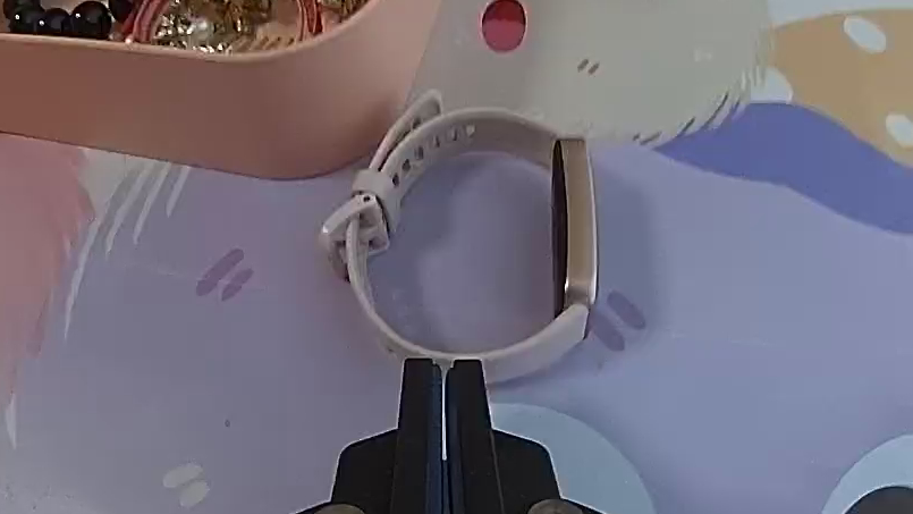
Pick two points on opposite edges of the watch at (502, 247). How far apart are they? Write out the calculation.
Real span ≈ 6.1 cm
Edge pixels: (343, 204), (596, 273)
Span in the image = √((596 - 343)² + (273 - 204)²) = 262 px
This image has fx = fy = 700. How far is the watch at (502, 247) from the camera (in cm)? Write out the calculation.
Distance from the camera = focal length · real span / span in the image = 700 · 6.1 / 262 = 16.3 cm
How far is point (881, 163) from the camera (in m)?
0.180
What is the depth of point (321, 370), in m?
0.157
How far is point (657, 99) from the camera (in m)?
0.196
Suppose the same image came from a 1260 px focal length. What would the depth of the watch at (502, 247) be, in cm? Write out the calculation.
Distance from the camera = focal length · real span / span in the image = 1260 · 6.1 / 262 = 29.3 cm
